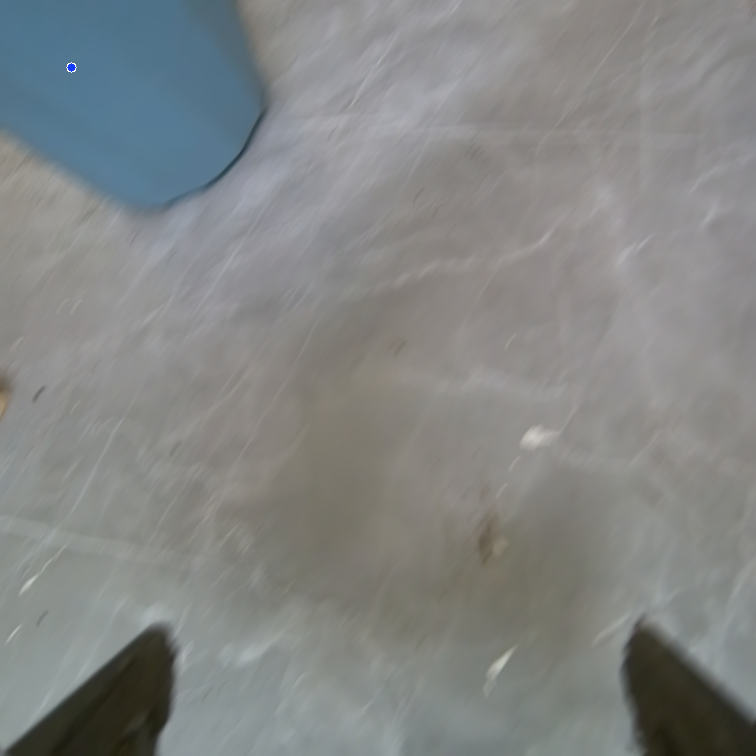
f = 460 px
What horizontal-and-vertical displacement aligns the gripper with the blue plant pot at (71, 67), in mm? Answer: Left 114 millimetres, up 110 millimetres
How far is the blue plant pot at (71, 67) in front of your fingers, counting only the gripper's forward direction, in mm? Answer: About 130 millimetres
